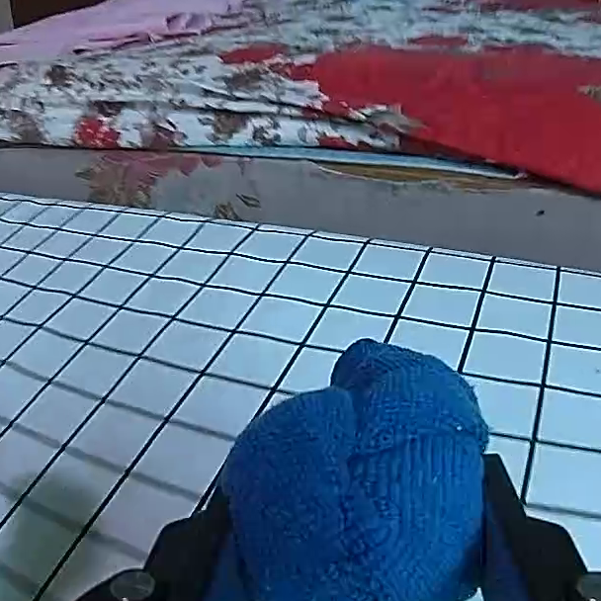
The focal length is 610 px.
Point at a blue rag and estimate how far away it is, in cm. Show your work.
Position in the image: (351, 486)
Opposite edges: (227, 501), (483, 517)
Span in pixels = √((483 - 227)² + (517 - 501)²) = 256 px
True span ≈ 4.5 cm
Distance from the camera = focal length · true span / span in pixels = 610 · 4.5 / 256 = 10.7 cm
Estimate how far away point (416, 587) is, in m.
0.093
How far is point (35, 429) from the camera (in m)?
0.298
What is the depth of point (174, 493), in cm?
26.3
